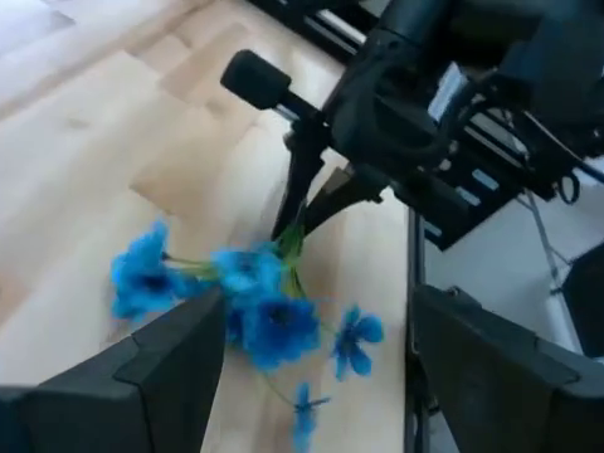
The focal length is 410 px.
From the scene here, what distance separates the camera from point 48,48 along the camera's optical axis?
31.1cm

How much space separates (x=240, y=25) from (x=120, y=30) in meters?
0.182

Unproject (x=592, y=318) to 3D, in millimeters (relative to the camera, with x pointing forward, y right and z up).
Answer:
(2408, 1676, -536)

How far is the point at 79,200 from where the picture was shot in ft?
0.797

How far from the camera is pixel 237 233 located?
0.293 metres

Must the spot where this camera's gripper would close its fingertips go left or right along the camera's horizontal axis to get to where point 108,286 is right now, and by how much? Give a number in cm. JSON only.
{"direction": "left", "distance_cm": 11.2}

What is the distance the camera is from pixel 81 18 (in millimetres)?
355

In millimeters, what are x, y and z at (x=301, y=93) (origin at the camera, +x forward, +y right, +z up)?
(482, -1, 156)

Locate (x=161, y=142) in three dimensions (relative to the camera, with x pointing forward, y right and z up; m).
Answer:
(0.311, -0.109, 0.065)

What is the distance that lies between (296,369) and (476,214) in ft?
1.847

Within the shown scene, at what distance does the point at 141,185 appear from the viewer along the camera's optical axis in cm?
27.5

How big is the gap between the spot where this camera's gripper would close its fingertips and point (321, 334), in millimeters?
173

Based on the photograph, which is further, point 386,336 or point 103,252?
point 386,336

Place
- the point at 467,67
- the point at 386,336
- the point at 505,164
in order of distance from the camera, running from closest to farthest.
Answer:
1. the point at 467,67
2. the point at 386,336
3. the point at 505,164

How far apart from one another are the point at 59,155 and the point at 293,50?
1.241 feet

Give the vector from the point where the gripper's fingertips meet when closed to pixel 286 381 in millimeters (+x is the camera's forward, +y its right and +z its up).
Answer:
(130, -15, -72)

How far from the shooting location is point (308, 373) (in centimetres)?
25.1

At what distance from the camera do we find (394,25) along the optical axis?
0.827ft

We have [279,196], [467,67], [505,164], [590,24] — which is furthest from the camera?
[505,164]

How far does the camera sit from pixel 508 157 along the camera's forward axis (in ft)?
2.151

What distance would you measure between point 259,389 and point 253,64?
0.630 ft

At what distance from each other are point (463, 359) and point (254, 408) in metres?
0.167

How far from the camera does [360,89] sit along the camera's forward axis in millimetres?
237

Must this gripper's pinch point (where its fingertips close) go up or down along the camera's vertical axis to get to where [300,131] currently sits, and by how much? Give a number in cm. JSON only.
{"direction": "up", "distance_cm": 8.2}

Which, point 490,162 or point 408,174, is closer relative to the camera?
point 408,174

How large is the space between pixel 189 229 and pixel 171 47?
0.749ft

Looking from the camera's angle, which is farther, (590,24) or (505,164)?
(505,164)
